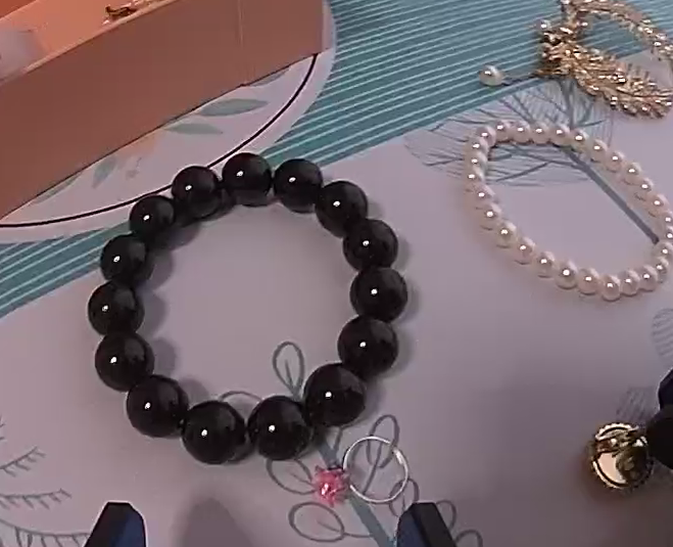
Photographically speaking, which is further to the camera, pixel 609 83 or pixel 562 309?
pixel 609 83

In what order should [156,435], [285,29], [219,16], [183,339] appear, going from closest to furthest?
[156,435], [183,339], [219,16], [285,29]

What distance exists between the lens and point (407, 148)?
0.206 metres

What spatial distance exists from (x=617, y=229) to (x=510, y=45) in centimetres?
9.7

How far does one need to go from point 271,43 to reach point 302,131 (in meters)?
0.037

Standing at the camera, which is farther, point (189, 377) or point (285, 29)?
point (285, 29)

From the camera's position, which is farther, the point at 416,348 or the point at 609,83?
the point at 609,83

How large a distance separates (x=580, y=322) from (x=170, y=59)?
0.490 ft

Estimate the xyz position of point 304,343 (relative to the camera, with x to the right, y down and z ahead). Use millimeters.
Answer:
(-8, 18, 164)

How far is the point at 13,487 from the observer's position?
13.7 cm

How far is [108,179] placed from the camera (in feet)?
0.636

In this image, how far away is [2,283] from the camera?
0.171 metres

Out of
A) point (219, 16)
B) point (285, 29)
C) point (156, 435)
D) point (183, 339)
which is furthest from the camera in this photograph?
point (285, 29)

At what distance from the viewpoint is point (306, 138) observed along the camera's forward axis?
206 mm

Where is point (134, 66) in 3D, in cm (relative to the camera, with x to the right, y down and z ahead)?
(-6.1, -6.6, 18.3)

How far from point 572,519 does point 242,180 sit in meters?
0.129

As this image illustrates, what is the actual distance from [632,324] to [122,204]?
16.0 centimetres

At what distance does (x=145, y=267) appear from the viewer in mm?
167

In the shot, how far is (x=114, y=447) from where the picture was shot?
14.5cm

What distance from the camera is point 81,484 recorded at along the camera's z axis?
5.48 inches

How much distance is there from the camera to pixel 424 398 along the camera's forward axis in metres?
0.157

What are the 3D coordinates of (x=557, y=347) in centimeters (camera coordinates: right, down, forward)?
(6.2, 1.9, 16.7)

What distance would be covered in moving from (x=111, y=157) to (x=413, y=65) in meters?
0.116
